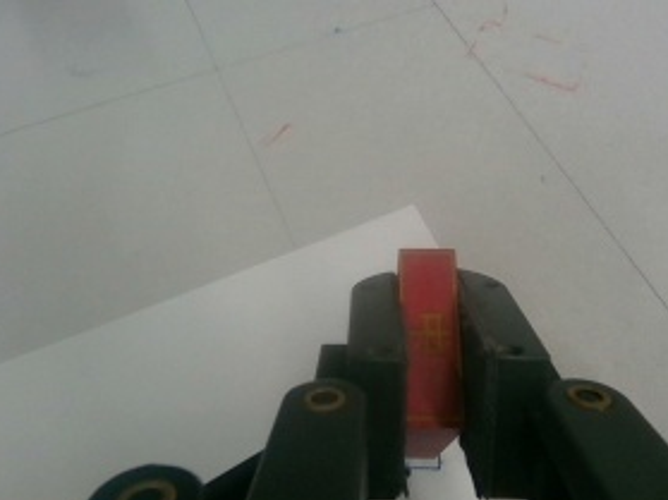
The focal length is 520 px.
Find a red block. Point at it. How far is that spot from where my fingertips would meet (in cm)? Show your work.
Where the fingertips would meet: pixel (418, 316), depth ≈ 11.2 cm
Red block: pixel (429, 290), depth ≈ 9.9 cm
Ahead = object depth - fingertip depth = 9.9 - 11.2 = -1.3 cm
Right of the fingertips ≈ 0.1 cm
Down from the fingertips ≈ -0.6 cm
Straight-line distance = √(ahead² + right² + down²) = √((-1.3)² + 0.1² + (-0.6)²) = 1.4 cm
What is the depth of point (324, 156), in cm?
17.6
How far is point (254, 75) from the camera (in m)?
0.19
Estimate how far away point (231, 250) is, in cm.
15.9
